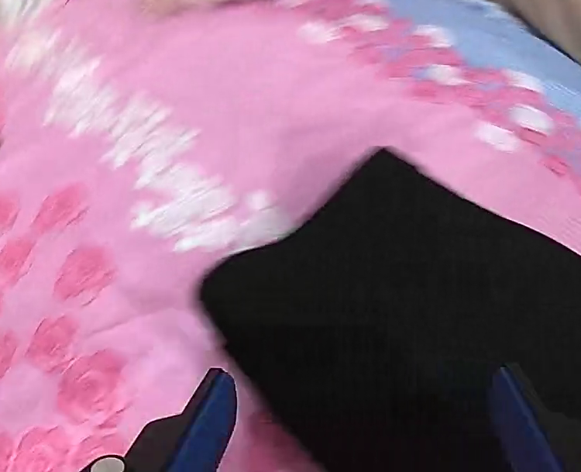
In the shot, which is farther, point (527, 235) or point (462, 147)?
point (462, 147)

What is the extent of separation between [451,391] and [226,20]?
0.373 meters

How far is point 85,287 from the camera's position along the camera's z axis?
0.782 ft

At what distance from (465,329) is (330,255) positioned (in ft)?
0.258

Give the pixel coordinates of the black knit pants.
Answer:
[487,363]

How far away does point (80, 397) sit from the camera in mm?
201

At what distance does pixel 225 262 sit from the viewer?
244mm

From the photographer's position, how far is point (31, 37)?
396 millimetres

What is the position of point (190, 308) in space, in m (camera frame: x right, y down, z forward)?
(-0.051, 0.036, 0.237)

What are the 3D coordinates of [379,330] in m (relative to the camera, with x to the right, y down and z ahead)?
(0.042, 0.045, 0.221)

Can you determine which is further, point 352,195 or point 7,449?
point 352,195

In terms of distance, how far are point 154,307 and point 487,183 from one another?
230mm

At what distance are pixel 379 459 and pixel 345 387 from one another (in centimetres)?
3.7

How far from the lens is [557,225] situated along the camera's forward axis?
0.952ft

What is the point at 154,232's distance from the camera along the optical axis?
0.263 meters

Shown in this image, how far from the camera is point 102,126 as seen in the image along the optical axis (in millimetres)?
317

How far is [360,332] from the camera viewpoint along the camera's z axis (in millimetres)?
221

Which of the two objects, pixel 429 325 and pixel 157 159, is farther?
pixel 157 159
